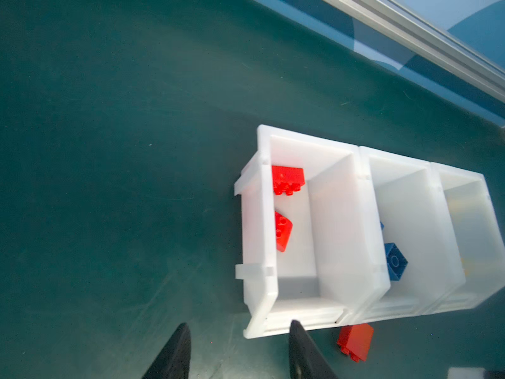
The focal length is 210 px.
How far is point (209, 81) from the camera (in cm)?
27.9
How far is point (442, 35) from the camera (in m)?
0.37
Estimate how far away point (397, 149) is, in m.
0.38
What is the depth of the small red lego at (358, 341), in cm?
24.9
